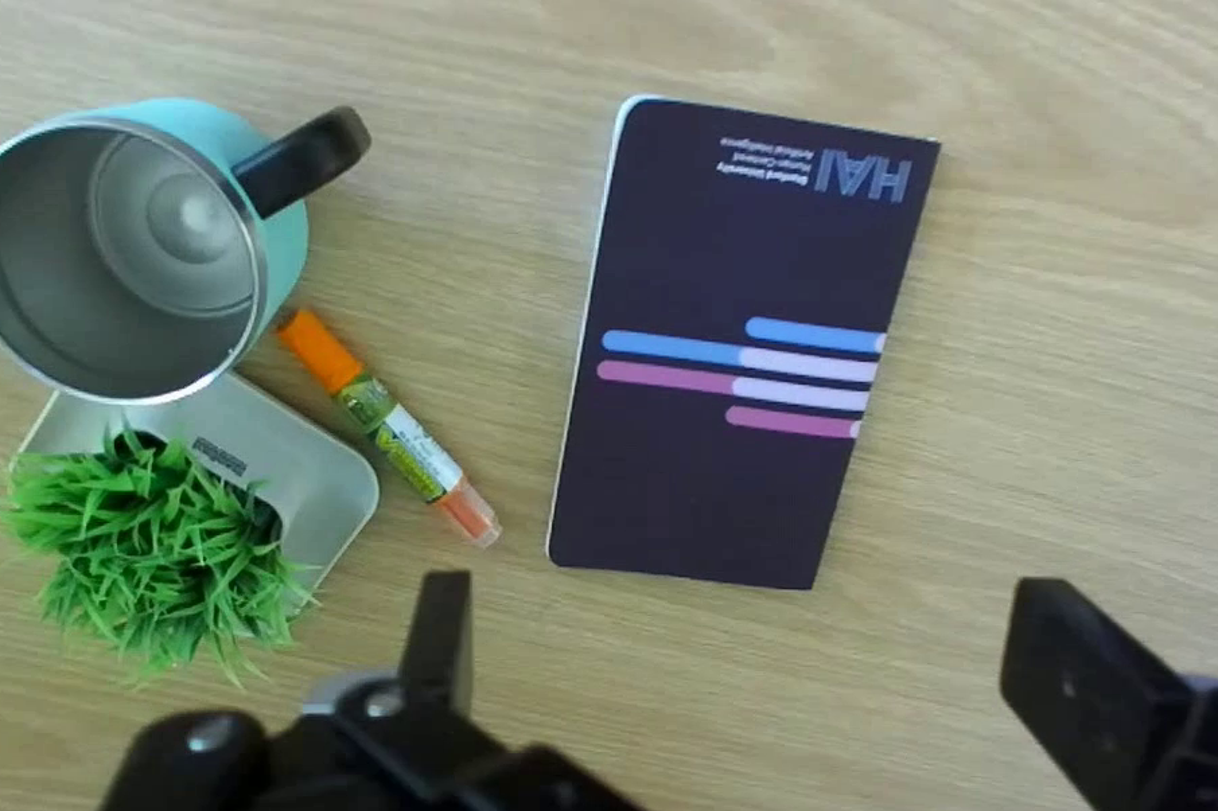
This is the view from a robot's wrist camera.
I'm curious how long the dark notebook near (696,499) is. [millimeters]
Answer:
The object referred to as the dark notebook near (696,499) is roughly 205 millimeters long.
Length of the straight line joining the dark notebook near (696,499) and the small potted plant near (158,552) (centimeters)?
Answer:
A straight line from the dark notebook near (696,499) to the small potted plant near (158,552) would be 22.7 centimeters long.
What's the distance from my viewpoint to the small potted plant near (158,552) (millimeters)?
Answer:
From where the picture was taken, the small potted plant near (158,552) is about 373 millimeters away.
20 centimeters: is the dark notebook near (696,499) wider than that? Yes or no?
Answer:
no
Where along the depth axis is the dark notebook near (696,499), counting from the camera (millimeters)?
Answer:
The camera sees the dark notebook near (696,499) at a depth of 448 millimeters.
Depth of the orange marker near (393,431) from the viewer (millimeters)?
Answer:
Seen from the camera, the orange marker near (393,431) lies at a depth of 417 millimeters.
